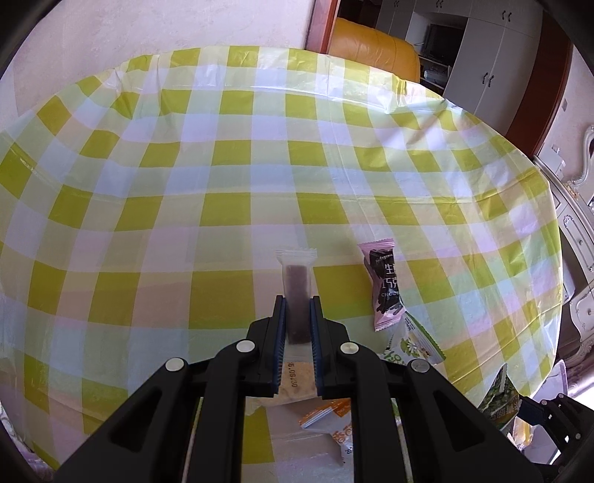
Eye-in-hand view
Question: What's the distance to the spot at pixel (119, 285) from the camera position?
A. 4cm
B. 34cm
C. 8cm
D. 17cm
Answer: D

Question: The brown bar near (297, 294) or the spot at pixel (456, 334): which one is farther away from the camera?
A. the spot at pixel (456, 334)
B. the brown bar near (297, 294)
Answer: A

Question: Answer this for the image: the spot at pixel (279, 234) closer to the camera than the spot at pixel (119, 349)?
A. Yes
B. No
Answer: B

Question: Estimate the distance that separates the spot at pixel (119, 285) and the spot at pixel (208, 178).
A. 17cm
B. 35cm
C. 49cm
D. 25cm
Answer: A

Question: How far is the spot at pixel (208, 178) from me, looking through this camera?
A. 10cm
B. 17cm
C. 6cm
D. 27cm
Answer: D

